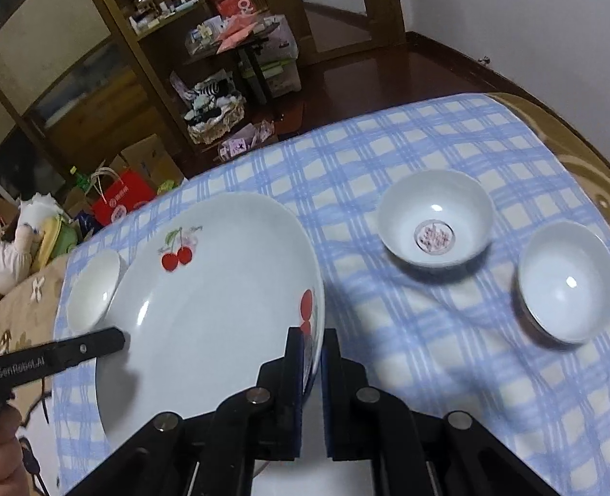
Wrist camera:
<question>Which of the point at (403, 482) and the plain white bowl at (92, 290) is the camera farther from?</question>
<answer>plain white bowl at (92, 290)</answer>
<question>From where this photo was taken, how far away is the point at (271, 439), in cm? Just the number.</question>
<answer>6.3</answer>
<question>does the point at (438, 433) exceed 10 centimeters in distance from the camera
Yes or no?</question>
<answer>No.</answer>
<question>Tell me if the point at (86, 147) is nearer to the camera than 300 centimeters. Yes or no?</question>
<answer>Yes.</answer>
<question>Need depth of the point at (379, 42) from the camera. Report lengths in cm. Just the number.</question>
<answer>165.3</answer>
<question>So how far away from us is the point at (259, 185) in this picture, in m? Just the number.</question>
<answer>0.425</answer>
